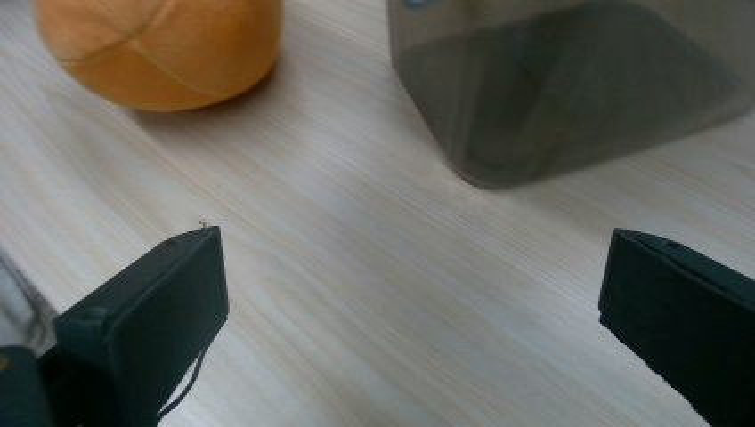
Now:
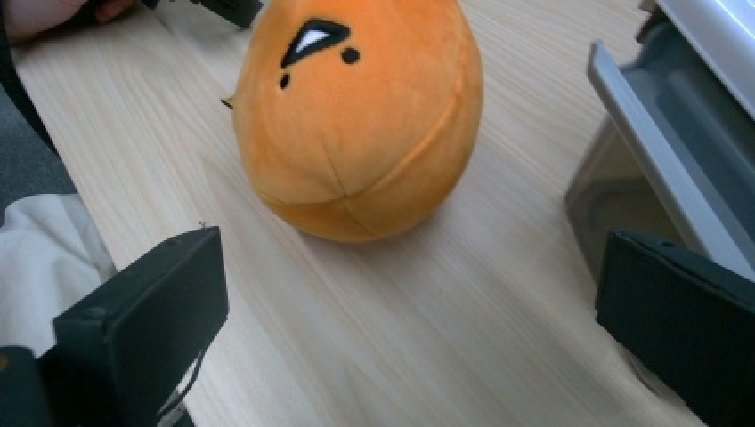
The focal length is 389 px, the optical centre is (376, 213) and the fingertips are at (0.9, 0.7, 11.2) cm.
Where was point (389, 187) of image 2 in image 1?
[170, 22]
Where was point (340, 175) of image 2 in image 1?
[113, 9]
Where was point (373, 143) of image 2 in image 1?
out of view
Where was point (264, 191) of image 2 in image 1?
[63, 57]
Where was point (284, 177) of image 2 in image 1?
[65, 26]
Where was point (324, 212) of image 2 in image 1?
[120, 59]
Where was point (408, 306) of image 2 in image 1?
[263, 174]
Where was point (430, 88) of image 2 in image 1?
out of view
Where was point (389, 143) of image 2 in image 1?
out of view
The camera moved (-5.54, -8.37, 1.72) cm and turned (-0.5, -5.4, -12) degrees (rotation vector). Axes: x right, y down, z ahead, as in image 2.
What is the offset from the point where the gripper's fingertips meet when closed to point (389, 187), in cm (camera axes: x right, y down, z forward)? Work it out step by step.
Match in image 1: (170, 22)
Lens distortion: small
Without the rotation = (170, 22) rotated by (0.5, 5.4, 12) degrees = (256, -8)
Shift in y = -8 - 187 = -195 px
Pixels from centre = -8 - 213 = -221 px
Depth = (focal length * move down - pixels from centre * move ahead) / shift = (389 * (-8.37) - (-221) * 1.72) / (-195) = (-3255.93 - (-380.12)) / (-195) = -2875.81 / (-195) = 14.7 cm
Right of the camera = (x - centre x) * depth / focal length = (389 - 376) * 14.7 / 389 = 0.5 cm
Down from the camera = (y - centre y) * depth / focal length = (187 - 213) * 14.7 / 389 = -1.0 cm
From the fingertips = (right, down, depth) - fingertips = (0.5, -1.0, 14.7) - (0.9, 0.7, 11.2) = (-0.4, -1.7, 3.5) cm
If I closed now, would that point be between the fingertips? no
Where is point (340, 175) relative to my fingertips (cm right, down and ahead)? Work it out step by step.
Match in image 1: (113, 9)
Lens distortion: small
Without the rotation = (113, 9) rotated by (0.5, 5.4, 12) degrees = (207, -29)
Shift in y = -29 - 175 = -204 px
Pixels from centre = -29 - 213 = -242 px
Depth = (focal length * move down - pixels from centre * move ahead) / shift = (389 * (-8.37) - (-242) * 1.72) / (-204) = (-3255.93 - (-416.24)) / (-204) = -2839.69 / (-204) = 13.9 cm
Right of the camera = (x - centre x) * depth / focal length = (340 - 376) * 13.9 / 389 = -1.3 cm
Down from the camera = (y - centre y) * depth / focal length = (175 - 213) * 13.9 / 389 = -1.4 cm
From the fingertips = (right, down, depth) - fingertips = (-1.3, -1.4, 13.9) - (0.9, 0.7, 11.2) = (-2.2, -2.1, 2.7) cm
If I closed now, would that point be between the fingertips? no
